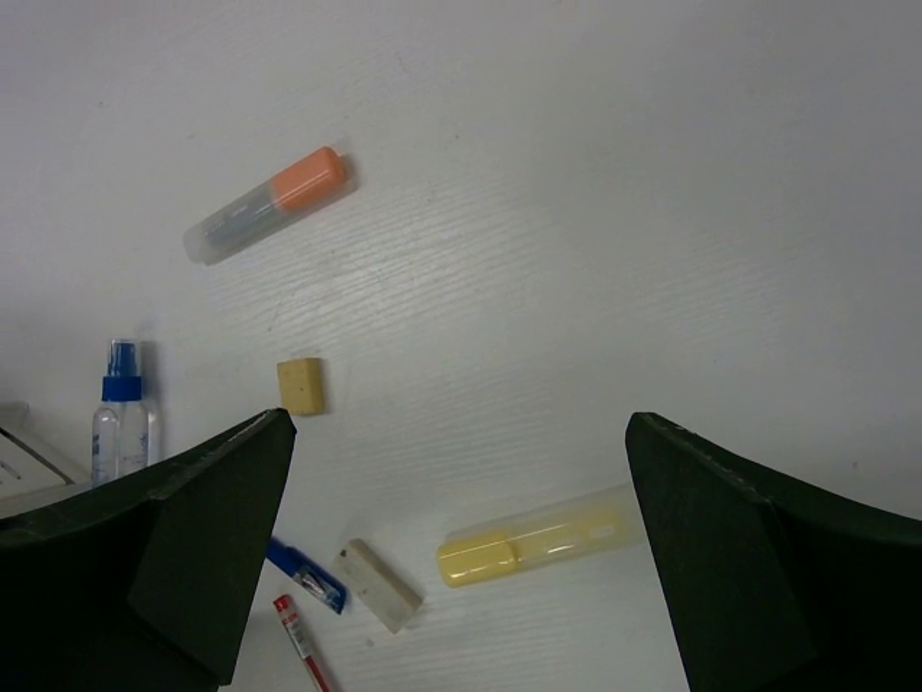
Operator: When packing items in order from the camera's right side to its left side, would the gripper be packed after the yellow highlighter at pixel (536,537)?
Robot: yes
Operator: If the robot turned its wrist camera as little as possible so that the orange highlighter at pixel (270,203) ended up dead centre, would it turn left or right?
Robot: left
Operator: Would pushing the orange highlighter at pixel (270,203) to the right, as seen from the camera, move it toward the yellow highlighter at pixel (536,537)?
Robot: yes
